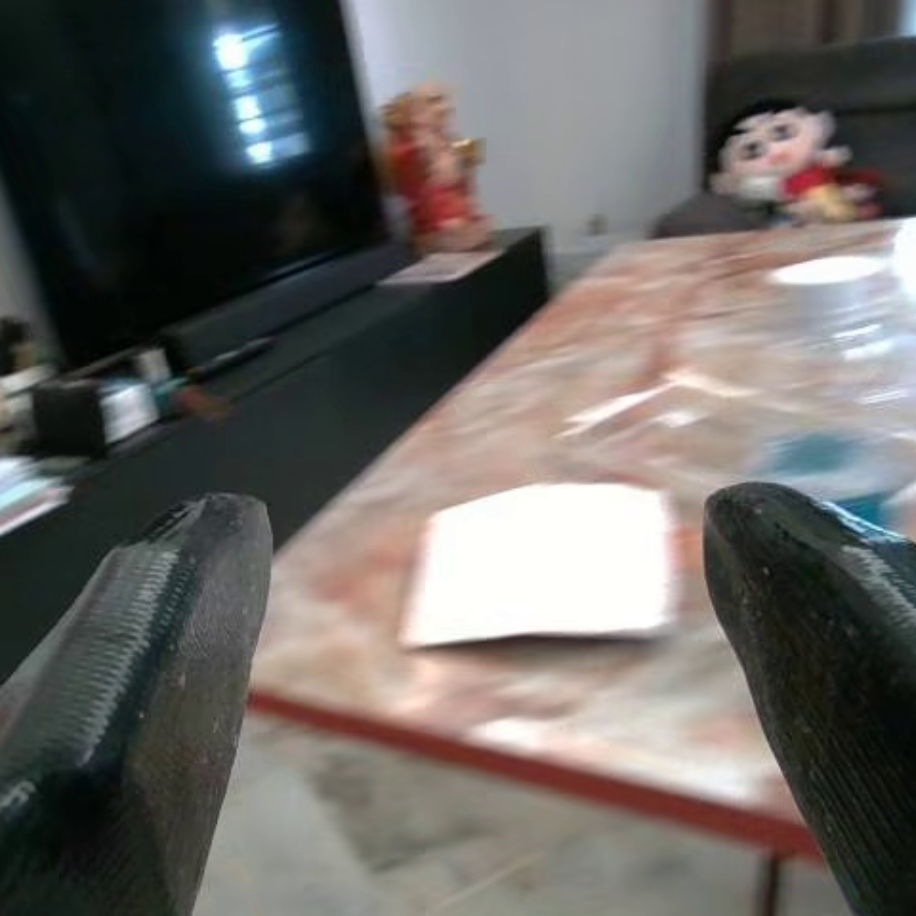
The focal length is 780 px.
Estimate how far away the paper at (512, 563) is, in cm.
36.4
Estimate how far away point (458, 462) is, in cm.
50.0
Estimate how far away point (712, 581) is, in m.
0.10
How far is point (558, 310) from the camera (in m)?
0.80
